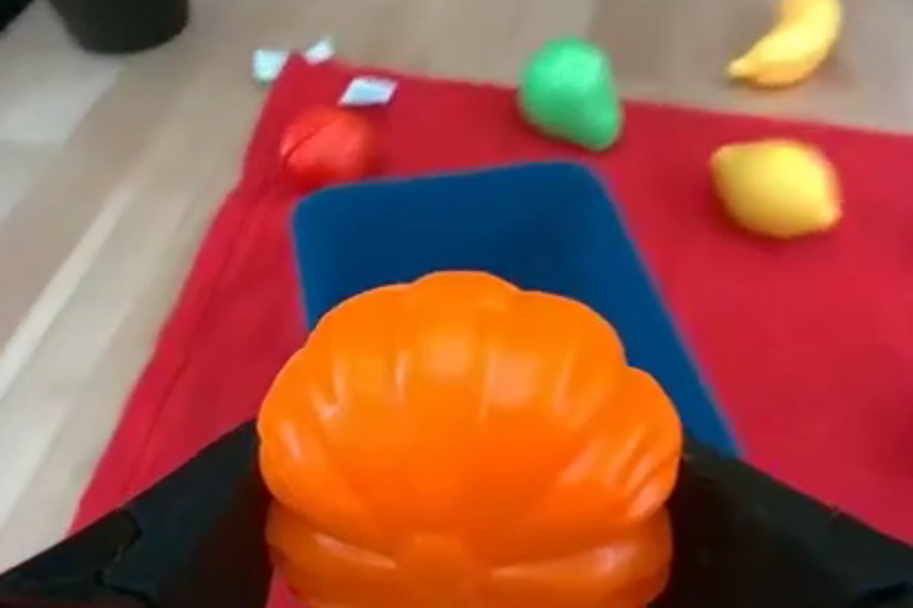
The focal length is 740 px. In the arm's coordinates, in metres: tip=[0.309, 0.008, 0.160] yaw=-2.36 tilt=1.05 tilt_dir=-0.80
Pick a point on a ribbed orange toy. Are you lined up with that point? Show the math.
Ribbed orange toy: pixel (472, 477)
Where the gripper would land, going straight down: (444, 456)
Offset right in the picture ≈ -0.001 m
Offset up in the picture ≈ -0.019 m
Picture right, in the arm's axes = (cos(yaw), sin(yaw)) = (cos(-2.36), sin(-2.36)) = (-0.710, -0.704)
Picture up, in the arm's axes = (-sin(yaw), cos(yaw)) = (0.704, -0.710)
Move = offset right × picture right + offset up × picture up = -0.001 × (-0.710, -0.704) + (-0.019) × (0.704, -0.710) = (-0.013, 0.014) m
Target = tip + move = (0.309, 0.008) + (-0.013, 0.014) = (0.296, 0.022) m
Length of the move = √((-0.013)² + 0.014²) = 0.019 m
Lined up (within 0.02 m)? 0.019 < 0.02, so yes
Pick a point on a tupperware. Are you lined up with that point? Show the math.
Tupperware: pixel (479, 237)
Where the gripper would land, going straight down: (444, 456)
Offset right in the picture ≈ 0.036 m
Offset up in the picture ≈ 0.184 m
Picture right, in the arm's axes = (cos(yaw), sin(yaw)) = (cos(-2.36), sin(-2.36)) = (-0.710, -0.704)
Picture up, in the arm's axes = (-sin(yaw), cos(yaw)) = (0.704, -0.710)
Move = offset right × picture right + offset up × picture up = 0.036 × (-0.710, -0.704) + 0.184 × (0.704, -0.710) = (0.104, -0.156) m
Target = tip + move = (0.309, 0.008) + (0.104, -0.156) = (0.413, -0.148) m
Length of the move = √(0.104² + (-0.156)²) = 0.187 m
Lined up (within 0.02 m)? 0.187 ≥ 0.02, so no
